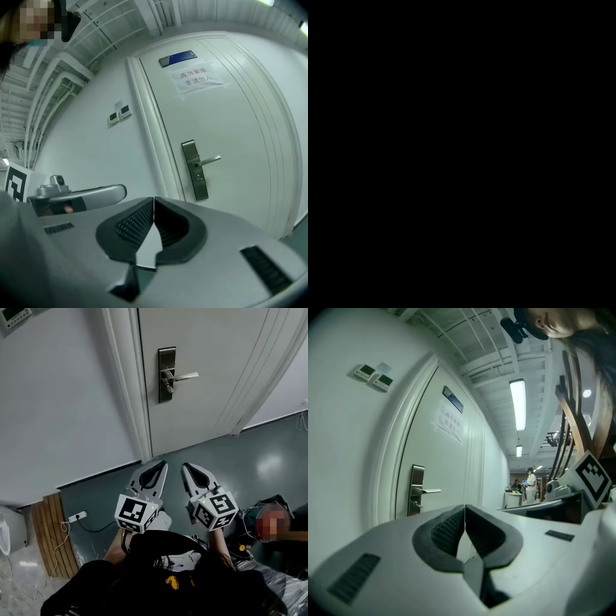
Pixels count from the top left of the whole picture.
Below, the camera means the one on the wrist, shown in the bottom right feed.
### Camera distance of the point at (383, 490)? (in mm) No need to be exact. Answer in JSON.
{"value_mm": 297}

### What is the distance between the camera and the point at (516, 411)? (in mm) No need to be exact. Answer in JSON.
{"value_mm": 1281}

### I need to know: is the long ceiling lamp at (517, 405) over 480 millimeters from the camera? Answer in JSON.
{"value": true}

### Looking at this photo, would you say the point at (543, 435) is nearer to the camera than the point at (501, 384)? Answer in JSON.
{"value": false}

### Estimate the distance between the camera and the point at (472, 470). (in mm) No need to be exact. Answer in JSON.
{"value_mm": 975}

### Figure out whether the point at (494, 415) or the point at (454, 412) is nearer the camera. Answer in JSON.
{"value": "point at (454, 412)"}

